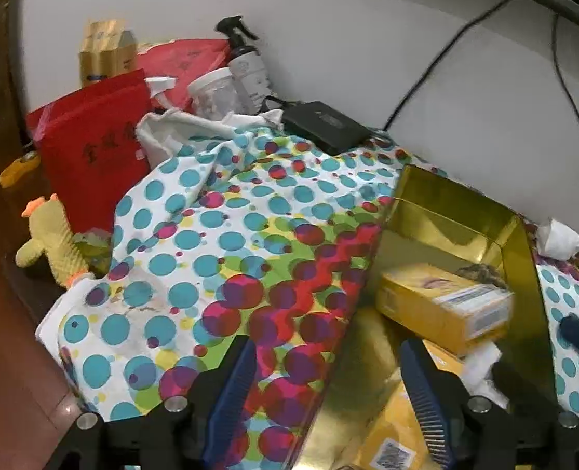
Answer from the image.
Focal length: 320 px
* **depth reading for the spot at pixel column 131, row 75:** 32.9 cm
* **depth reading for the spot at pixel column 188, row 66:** 45.1 cm
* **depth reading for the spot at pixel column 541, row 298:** 19.9 cm
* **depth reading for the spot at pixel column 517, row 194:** 39.6 cm
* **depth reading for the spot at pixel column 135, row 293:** 22.3 cm
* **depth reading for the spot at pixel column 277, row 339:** 21.3 cm
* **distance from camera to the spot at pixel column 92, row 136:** 29.6 cm
